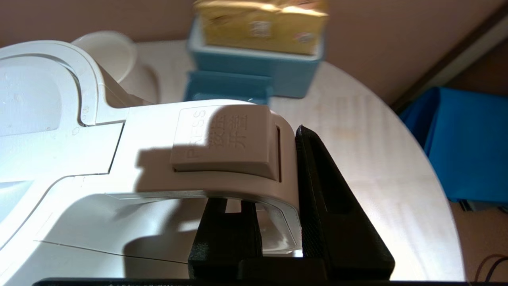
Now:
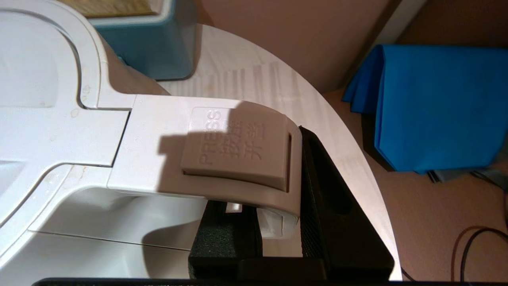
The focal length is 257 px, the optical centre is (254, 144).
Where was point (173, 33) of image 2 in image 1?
[314, 68]
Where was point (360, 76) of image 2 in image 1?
[411, 109]
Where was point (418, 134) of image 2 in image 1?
[458, 167]
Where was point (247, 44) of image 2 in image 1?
[347, 77]
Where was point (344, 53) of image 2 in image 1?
[399, 87]
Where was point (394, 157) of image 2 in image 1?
hidden
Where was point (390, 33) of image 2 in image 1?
[444, 77]
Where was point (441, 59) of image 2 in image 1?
[488, 106]
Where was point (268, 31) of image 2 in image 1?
[345, 63]
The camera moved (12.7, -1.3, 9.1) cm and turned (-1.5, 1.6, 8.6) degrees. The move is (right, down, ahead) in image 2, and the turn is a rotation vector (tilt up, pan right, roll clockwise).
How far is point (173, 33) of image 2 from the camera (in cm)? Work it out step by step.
Match in image 1: (314, 68)
Lens distortion: small
Corrected for the turn = (314, 68) rotated by (1.5, -1.6, -8.6) degrees = (294, 53)
Disparity in x = 294 - 173 = 121 px
Pixels from centre = 294 - 254 = 40 px
Depth = (focal length * move right - pixels from centre * move ahead) / disparity = (257 * 12.7 - 40 * 9.1) / 121 = (3263.9 - 364) / 121 = 2899.9 / 121 = 24.0 cm
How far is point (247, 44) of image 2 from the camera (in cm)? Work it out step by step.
Match in image 1: (347, 77)
Lens distortion: small
Corrected for the turn = (347, 77) rotated by (1.5, -1.6, -8.6) degrees = (328, 58)
Disparity in x = 328 - 247 = 81 px
Pixels from centre = 328 - 254 = 74 px
Depth = (focal length * move right - pixels from centre * move ahead) / disparity = (257 * 12.7 - 74 * 9.1) / 81 = (3263.9 - 673.4) / 81 = 2590.5 / 81 = 32.0 cm
